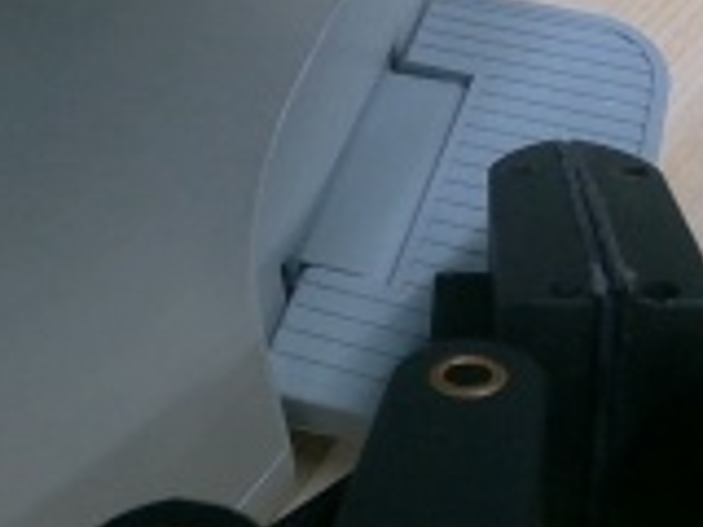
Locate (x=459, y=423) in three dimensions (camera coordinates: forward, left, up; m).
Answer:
(0.066, -0.007, -0.011)

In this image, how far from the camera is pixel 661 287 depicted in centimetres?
7.5

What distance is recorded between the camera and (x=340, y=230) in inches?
4.26

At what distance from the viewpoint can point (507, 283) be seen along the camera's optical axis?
78 mm

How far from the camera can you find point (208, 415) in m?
0.10

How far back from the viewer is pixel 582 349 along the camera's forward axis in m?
0.08

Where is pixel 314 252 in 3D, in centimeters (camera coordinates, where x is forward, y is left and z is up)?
(10.7, 0.4, 0.1)

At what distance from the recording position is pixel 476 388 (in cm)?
6.9

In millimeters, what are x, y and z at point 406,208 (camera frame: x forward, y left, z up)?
(109, -6, 6)

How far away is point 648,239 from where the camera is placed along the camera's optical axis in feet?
0.27

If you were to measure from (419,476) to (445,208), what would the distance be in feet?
0.17

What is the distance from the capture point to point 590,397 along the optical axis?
0.252 ft

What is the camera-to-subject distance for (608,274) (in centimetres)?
7.7
